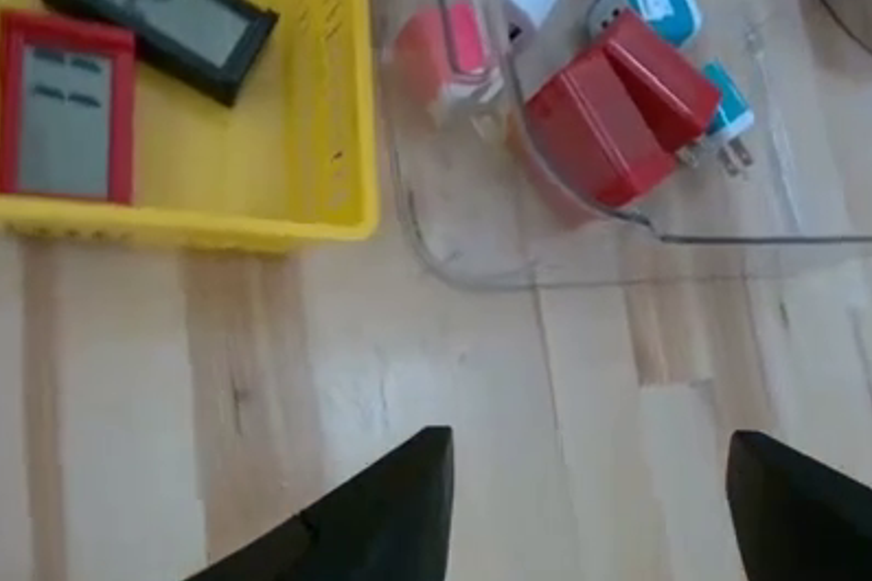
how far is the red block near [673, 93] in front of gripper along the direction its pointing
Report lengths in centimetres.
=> About 20.9 centimetres along the axis.
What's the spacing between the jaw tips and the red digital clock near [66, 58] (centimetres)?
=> Approximately 21.2 centimetres.
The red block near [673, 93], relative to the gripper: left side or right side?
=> Going by the photo, right.
